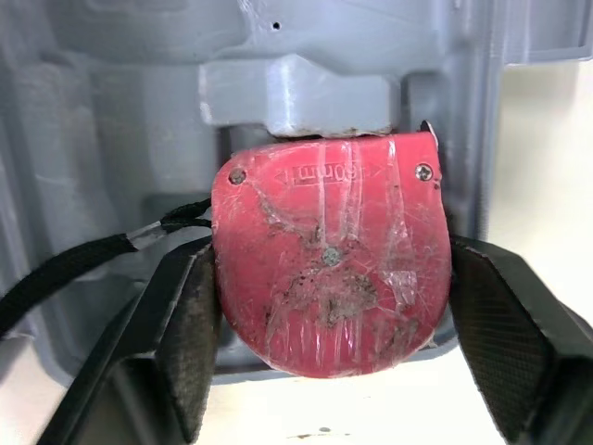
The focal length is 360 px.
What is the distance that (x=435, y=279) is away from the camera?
8.4 cm

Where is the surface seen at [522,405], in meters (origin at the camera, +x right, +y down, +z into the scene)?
(0.039, 0.032, 0.063)

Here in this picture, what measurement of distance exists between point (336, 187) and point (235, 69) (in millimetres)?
39

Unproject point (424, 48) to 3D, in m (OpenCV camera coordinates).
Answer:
(0.034, -0.046, 0.096)

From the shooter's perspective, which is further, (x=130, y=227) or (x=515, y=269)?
(x=130, y=227)

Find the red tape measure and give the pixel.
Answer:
[329,269]

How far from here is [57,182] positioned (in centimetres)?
8.9

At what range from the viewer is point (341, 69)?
0.097 meters

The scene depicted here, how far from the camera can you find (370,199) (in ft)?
0.278

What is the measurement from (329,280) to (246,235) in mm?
22

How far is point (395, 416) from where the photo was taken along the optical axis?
14.1cm

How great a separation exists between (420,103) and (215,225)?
0.063m

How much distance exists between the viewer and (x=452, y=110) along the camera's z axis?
0.098 meters

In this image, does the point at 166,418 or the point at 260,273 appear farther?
the point at 260,273

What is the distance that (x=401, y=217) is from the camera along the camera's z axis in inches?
3.33

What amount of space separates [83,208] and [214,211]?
35mm

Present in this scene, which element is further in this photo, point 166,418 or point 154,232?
point 154,232

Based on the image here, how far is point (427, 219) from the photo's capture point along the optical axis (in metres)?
0.085
